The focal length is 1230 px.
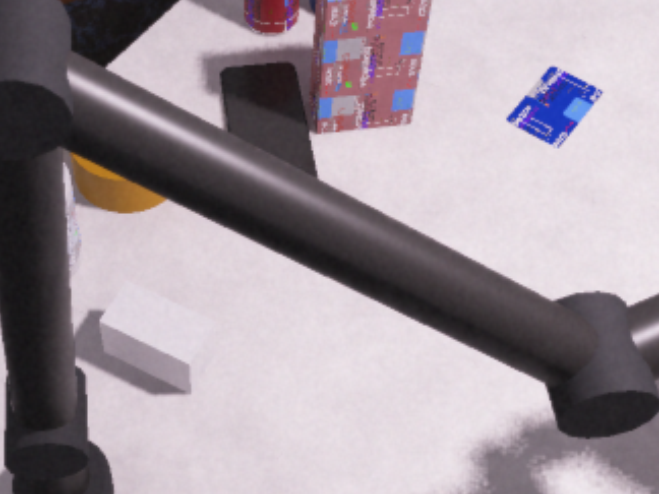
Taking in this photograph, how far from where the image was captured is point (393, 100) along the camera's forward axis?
42.98 inches

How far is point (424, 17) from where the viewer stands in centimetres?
100.9

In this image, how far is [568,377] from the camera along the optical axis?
661 mm

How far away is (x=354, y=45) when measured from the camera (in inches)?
40.23

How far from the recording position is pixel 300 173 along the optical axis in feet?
1.919

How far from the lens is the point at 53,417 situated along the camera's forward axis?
2.489 ft

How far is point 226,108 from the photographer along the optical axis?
3.649ft

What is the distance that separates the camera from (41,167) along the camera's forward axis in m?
0.558

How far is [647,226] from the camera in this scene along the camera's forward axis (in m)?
1.077
